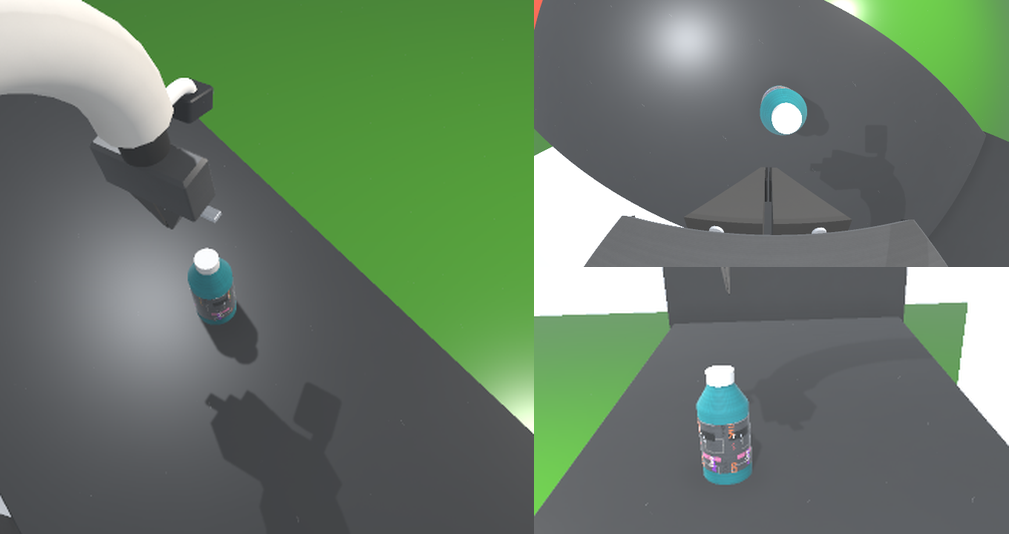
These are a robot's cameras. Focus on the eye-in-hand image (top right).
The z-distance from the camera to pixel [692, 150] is 33.1 cm.
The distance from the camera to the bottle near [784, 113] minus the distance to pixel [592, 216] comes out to -19.1 cm.
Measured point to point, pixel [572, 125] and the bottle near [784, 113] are 53.7 cm apart.
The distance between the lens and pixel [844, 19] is 27.2 cm.
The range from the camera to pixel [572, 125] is 30.7 cm.
